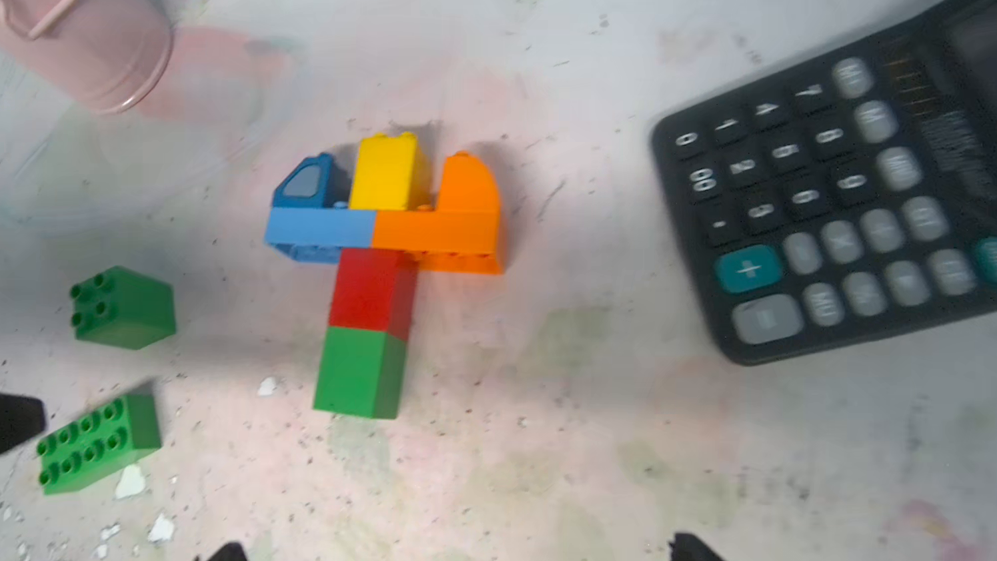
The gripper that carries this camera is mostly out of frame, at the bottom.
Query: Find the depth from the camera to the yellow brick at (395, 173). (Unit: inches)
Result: 9.4 in
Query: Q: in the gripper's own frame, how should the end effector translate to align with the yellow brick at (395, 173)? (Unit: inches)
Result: left: 1.2 in, up: 1.5 in
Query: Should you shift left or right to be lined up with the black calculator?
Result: right
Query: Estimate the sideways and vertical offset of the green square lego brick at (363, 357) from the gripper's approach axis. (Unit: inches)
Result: left: 1.7 in, down: 1.3 in
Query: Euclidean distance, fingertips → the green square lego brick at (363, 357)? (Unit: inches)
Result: 5.2 in
